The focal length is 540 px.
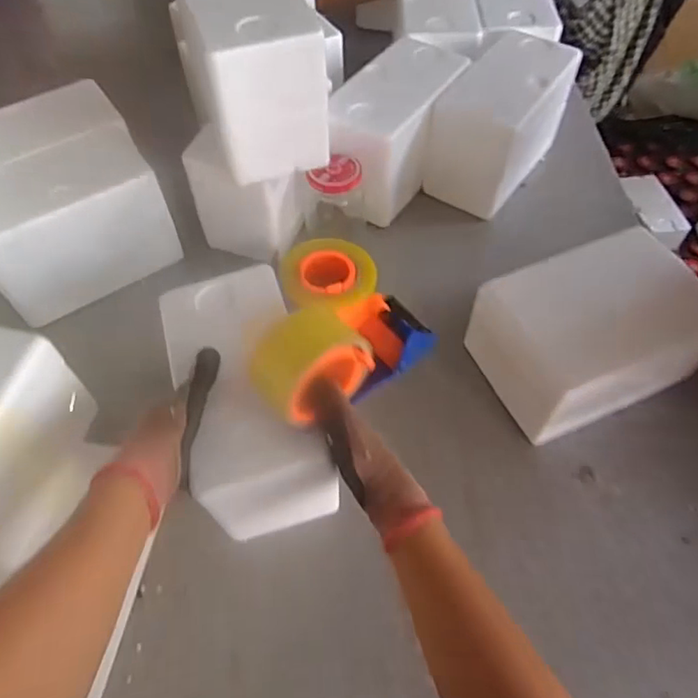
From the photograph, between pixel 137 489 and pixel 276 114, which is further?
pixel 276 114

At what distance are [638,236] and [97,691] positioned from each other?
2.332 ft

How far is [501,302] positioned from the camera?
0.579 meters

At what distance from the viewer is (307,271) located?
687 mm

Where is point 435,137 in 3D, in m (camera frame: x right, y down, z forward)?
(0.124, -0.304, 0.784)

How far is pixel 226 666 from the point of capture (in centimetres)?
49.3

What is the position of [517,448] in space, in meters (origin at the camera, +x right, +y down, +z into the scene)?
(0.187, 0.112, 0.606)

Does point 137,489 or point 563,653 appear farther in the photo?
point 563,653

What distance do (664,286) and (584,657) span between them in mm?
382

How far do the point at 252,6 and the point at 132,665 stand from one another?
652 mm

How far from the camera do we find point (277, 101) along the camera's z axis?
553 mm

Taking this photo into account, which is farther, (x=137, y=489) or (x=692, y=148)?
(x=692, y=148)

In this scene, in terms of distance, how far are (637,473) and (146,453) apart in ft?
1.663

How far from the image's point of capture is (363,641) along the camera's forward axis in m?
0.501

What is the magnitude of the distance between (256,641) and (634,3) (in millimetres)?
1268

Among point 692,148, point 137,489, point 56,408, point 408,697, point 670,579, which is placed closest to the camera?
point 137,489

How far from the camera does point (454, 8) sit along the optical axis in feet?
2.805

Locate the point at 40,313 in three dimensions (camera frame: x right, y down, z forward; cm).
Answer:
(-39.2, -4.5, 67.9)

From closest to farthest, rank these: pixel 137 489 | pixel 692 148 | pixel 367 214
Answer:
1. pixel 137 489
2. pixel 367 214
3. pixel 692 148

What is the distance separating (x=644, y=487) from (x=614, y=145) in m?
1.437

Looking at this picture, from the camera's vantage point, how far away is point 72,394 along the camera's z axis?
45.2 cm

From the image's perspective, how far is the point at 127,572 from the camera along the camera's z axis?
13.03 inches

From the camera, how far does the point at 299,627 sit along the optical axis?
1.662 feet
